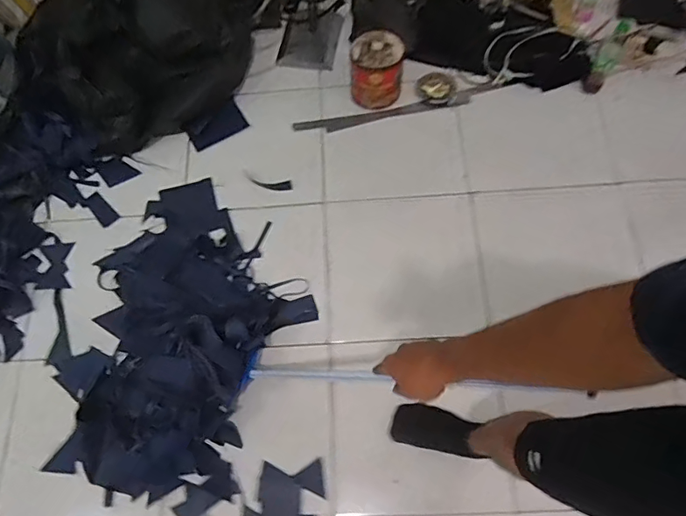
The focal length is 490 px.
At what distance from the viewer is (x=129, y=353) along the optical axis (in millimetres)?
1166

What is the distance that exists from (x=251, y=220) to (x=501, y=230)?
26.97 inches

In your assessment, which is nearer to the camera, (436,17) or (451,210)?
(451,210)

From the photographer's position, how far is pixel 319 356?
1195mm

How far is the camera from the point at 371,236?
1330 millimetres

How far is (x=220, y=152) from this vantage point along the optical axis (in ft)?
4.710

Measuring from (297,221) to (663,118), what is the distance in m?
1.101

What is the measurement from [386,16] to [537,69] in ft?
1.563

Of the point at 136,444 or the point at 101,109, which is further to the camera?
the point at 101,109

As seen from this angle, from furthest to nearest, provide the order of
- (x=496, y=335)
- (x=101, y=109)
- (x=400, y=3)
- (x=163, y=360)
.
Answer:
(x=400, y=3), (x=101, y=109), (x=163, y=360), (x=496, y=335)

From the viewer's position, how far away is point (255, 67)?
150.4 centimetres

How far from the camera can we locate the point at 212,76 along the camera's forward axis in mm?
1471

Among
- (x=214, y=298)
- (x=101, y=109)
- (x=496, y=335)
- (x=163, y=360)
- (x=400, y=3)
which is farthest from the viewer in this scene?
(x=400, y=3)

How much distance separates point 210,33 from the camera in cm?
139.1

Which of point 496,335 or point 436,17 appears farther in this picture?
point 436,17

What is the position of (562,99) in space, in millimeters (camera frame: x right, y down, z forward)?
(647, -464, 1488)

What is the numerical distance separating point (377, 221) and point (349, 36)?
0.578m

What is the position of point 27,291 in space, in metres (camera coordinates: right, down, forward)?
(-0.829, 0.089, 1.266)

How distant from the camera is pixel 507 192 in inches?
53.51

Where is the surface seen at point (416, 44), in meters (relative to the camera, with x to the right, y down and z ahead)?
(0.223, -0.643, 1.531)

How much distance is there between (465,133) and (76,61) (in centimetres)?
110.1

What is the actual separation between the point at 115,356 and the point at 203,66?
86.0 cm

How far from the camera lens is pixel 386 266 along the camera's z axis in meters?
1.293
